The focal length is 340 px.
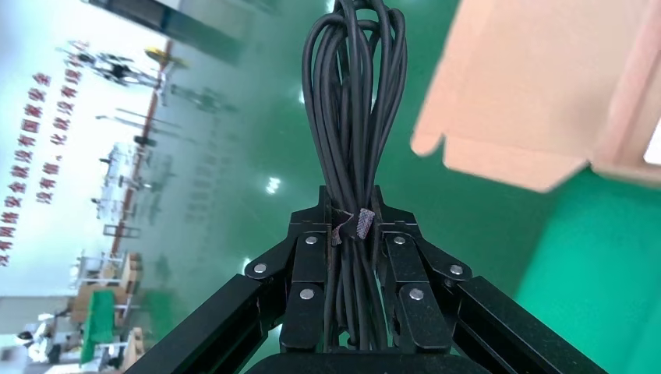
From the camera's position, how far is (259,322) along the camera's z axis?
0.334 feet

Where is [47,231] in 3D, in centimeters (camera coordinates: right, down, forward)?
(-384.3, 55.3, 454.2)

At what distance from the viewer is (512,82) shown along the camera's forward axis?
0.43 m

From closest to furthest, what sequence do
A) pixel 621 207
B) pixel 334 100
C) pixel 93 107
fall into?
pixel 334 100, pixel 621 207, pixel 93 107

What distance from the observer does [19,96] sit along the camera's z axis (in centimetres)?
412.4

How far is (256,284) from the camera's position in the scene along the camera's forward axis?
3.96 inches

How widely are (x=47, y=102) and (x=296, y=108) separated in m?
4.91

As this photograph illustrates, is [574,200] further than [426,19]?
No

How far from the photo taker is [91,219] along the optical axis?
4750 millimetres

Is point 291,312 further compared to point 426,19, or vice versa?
point 426,19

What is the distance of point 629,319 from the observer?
0.33 m

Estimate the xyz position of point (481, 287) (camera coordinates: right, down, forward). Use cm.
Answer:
(4.5, 2.9, 10.1)

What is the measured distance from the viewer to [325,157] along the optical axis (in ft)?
0.48

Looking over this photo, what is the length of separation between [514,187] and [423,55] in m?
0.28

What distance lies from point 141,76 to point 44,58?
1.04 meters

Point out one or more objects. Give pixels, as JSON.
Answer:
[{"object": "data cable", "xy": [355, 101]}]

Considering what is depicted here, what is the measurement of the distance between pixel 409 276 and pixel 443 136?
44.3cm

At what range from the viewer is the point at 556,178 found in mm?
390
